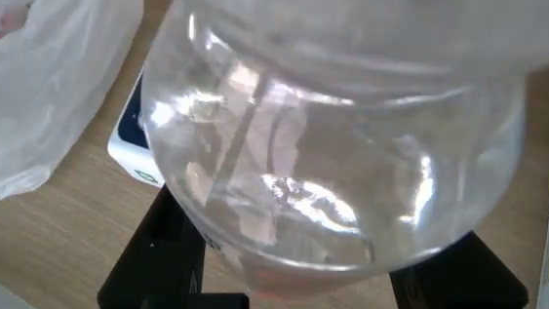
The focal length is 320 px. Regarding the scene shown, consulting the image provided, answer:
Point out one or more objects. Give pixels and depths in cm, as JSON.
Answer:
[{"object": "scanner", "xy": [133, 129], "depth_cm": 21.8}]

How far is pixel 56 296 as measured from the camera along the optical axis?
239 millimetres

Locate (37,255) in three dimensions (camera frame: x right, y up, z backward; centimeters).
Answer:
(-19.9, -8.5, -25.3)

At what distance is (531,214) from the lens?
231 mm

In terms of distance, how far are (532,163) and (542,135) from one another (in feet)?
0.089

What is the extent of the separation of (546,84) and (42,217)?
0.442 metres

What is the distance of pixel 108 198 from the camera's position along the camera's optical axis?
265 millimetres

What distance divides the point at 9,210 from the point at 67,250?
7.8cm

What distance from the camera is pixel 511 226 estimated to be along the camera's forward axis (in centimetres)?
23.0

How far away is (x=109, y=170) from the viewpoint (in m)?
0.275

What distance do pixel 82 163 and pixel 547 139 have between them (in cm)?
38.8

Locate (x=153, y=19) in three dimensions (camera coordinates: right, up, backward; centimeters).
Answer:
(-13.4, 15.1, -34.5)

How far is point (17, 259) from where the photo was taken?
0.254m

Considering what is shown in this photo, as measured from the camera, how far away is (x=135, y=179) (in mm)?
269

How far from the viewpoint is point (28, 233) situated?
0.859 ft
